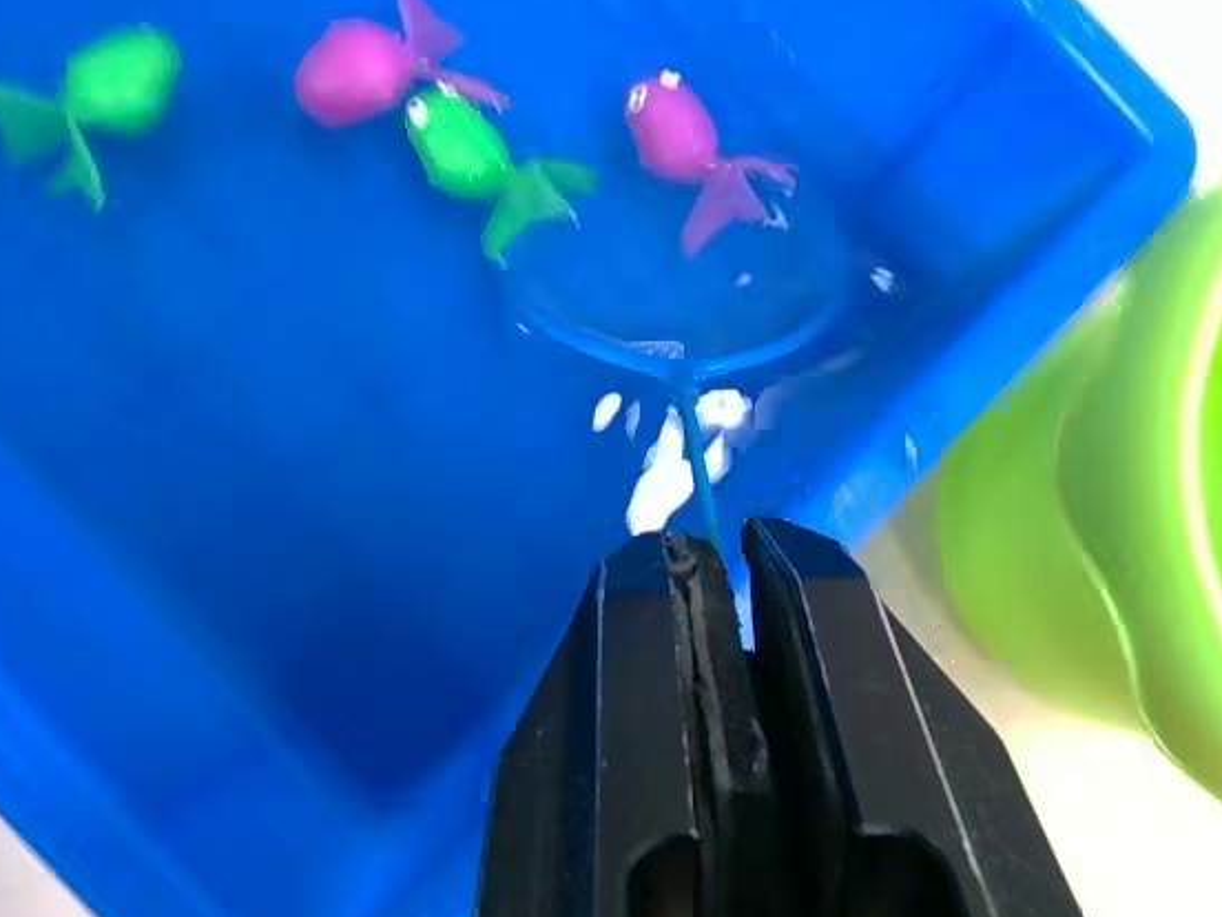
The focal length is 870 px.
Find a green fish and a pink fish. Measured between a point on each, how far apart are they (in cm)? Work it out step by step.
Green fish: at (463, 151), depth ≈ 17.8 cm
Pink fish: at (355, 74), depth ≈ 17.7 cm
Gap across the image ≈ 2.7 cm
Depth gap = 17.8 − 17.7 = 0.1 cm
Straight-line distance = √(gap across the image² + depth gap²) = √(2.7² + 0.1²) = 2.7 cm
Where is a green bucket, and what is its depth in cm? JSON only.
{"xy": [1152, 514], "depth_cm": 11.3}
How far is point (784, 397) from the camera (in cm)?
18.7
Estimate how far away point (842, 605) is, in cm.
7.2
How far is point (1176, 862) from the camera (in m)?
0.20
